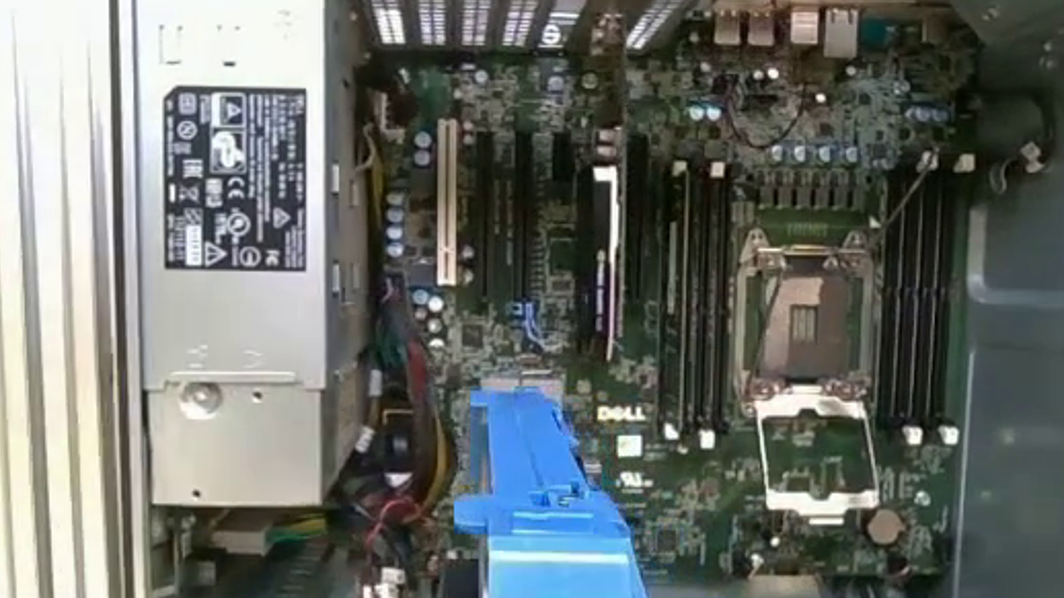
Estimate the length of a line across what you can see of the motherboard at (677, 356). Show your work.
Actual span ≈ 29.5 cm
Endpoints: (677, 42), (677, 580)
Span in the image = 580 - 42 = 538 px
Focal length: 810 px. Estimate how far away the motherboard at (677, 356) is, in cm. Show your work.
Depth = focal length × actual span / span in the image = 810 × 29.5 / 538 = 44.4 cm
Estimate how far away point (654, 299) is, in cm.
43.7
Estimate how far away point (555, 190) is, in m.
0.43
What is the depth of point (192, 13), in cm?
27.7
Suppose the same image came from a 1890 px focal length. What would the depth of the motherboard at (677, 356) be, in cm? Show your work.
Depth = focal length × actual span / span in the image = 1890 × 29.5 / 538 = 103.6 cm
